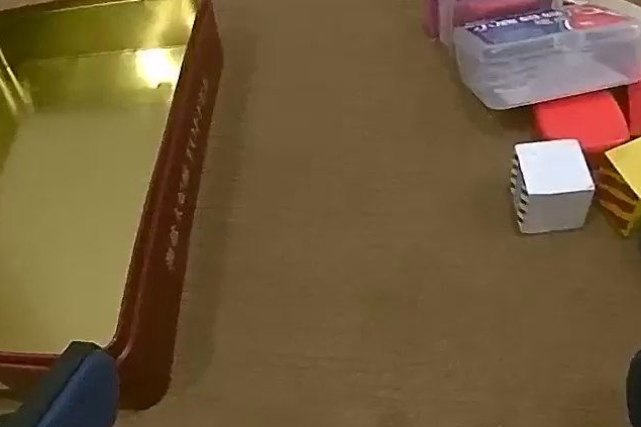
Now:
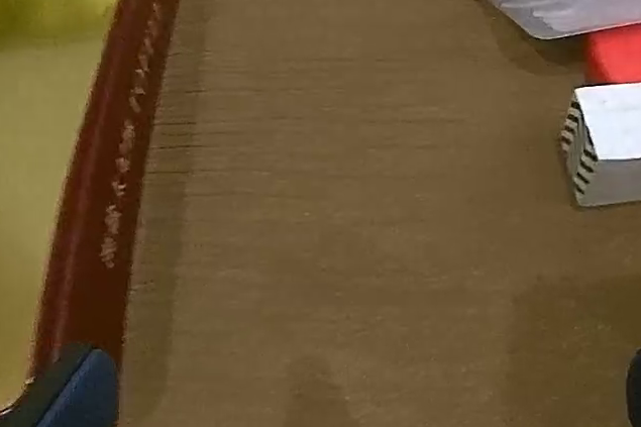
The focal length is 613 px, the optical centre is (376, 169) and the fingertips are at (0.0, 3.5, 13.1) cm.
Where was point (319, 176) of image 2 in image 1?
[328, 214]
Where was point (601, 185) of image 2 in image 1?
[536, 216]
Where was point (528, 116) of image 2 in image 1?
[487, 168]
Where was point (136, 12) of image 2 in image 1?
[191, 85]
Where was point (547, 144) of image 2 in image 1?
[501, 189]
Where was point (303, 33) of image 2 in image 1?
[318, 107]
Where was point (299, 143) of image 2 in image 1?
[313, 190]
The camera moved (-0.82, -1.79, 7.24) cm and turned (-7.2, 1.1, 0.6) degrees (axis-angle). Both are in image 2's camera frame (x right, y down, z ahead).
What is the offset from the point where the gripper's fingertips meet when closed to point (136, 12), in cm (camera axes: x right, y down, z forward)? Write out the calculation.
Match in image 1: (191, 85)
Lens distortion: too large to triangulate
Estimated depth: about 21.4 cm
Right of the camera: about -9.1 cm
Down from the camera: about -5.9 cm
Offset = (right, down, depth) - fingertips = (-9.1, -5.9, 21.4) - (0.0, 3.5, 13.1) = (-9.1, -9.4, 8.3) cm
Between the fingers? no
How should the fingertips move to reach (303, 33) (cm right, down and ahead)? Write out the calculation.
Match in image 1: (318, 107)
Lens distortion: small
Corrected for the turn = (318, 107) rotated by (7.2, -1.1, -0.6) degrees = (304, 28)
Disparity in y = 28 - 33 = -5 px, too small to triangulate
Estimated depth: about 24.3 cm
Right of the camera: about -3.0 cm
Down from the camera: about -5.5 cm
Offset = (right, down, depth) - fingertips = (-3.0, -5.5, 24.3) - (0.0, 3.5, 13.1) = (-3.0, -9.0, 11.2) cm
Between the fingers? no
